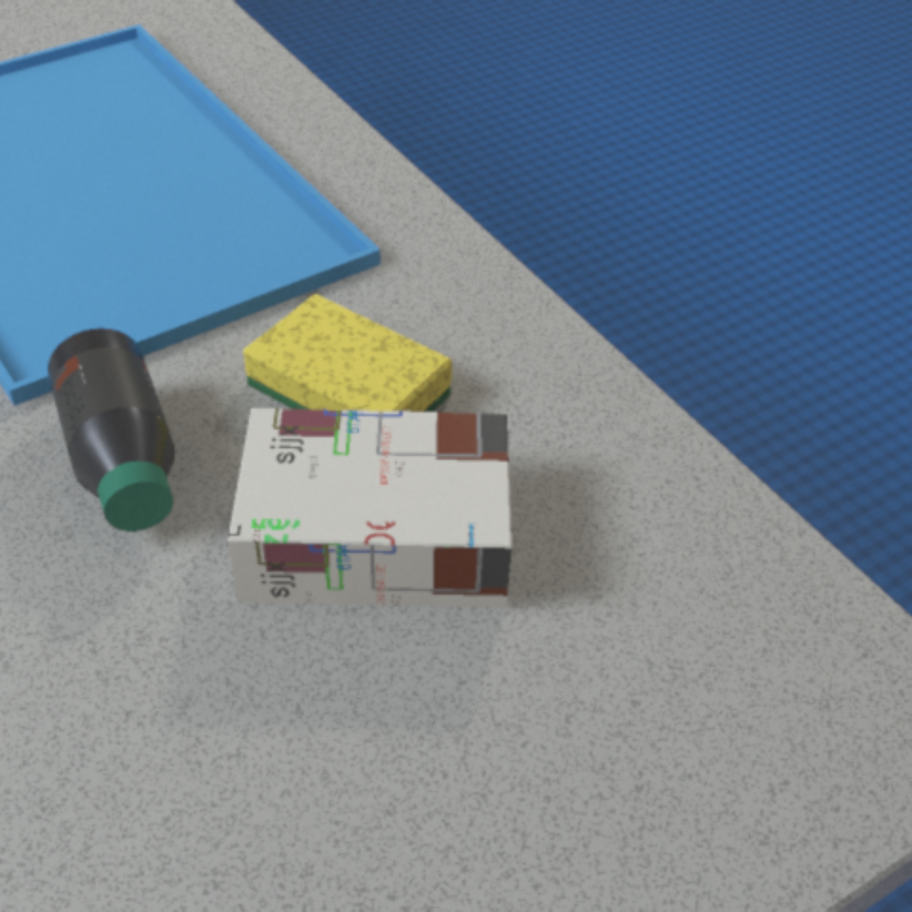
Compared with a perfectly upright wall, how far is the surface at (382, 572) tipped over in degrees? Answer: 0
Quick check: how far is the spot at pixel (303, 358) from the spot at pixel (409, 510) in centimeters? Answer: 12.6
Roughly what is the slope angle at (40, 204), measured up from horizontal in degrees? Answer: 0
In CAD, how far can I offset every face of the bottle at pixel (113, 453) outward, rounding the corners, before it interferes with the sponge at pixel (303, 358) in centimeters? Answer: 4.7
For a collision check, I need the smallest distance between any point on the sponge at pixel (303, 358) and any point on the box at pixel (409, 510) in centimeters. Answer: 1.0
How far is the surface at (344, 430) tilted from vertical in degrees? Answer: 90
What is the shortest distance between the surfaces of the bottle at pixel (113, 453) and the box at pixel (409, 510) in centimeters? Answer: 3.1
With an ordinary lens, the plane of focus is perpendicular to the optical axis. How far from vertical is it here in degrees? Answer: 45
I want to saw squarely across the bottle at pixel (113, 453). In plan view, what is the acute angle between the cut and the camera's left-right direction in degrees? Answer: 24
